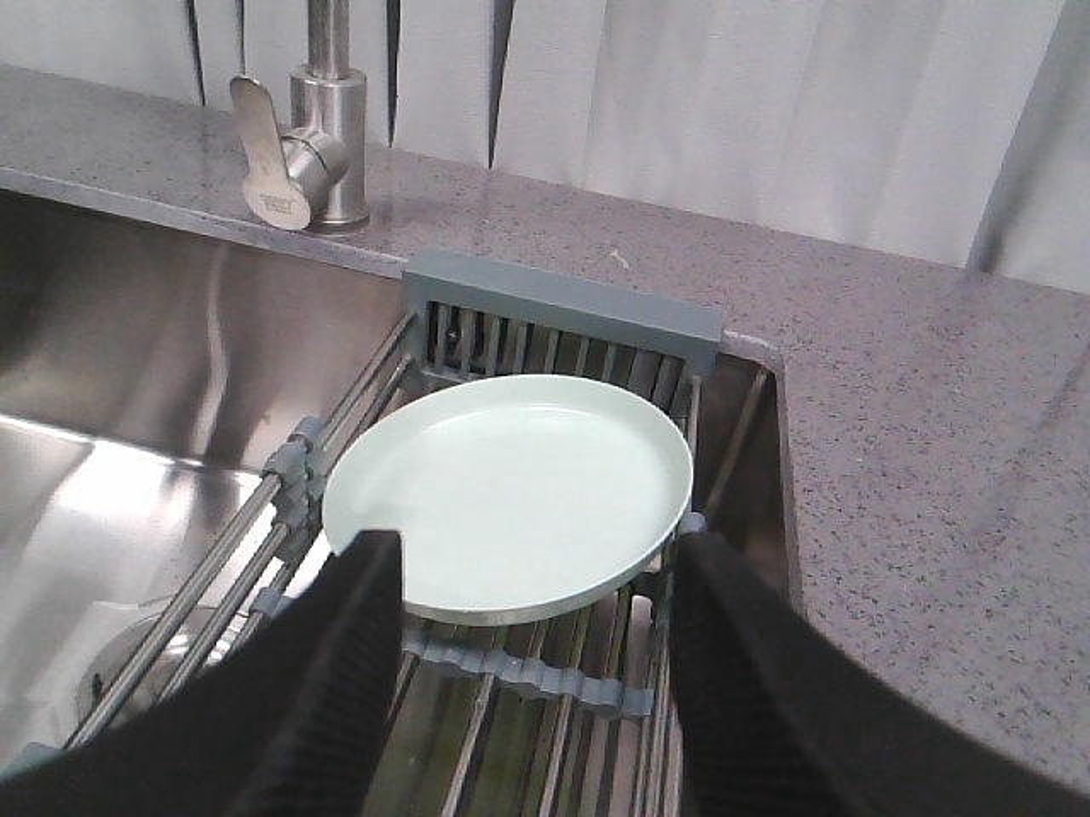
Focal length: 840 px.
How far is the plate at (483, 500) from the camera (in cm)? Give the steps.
Real size ≈ 17.5 cm
Edges: (324, 500), (688, 500)
Size in the image = 688 - 324 = 364 px
Depth = focal length × real size / size in the image = 840 × 17.5 / 364 = 40.4 cm
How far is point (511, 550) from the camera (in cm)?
40.0
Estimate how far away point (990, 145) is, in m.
0.587
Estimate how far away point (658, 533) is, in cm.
38.7
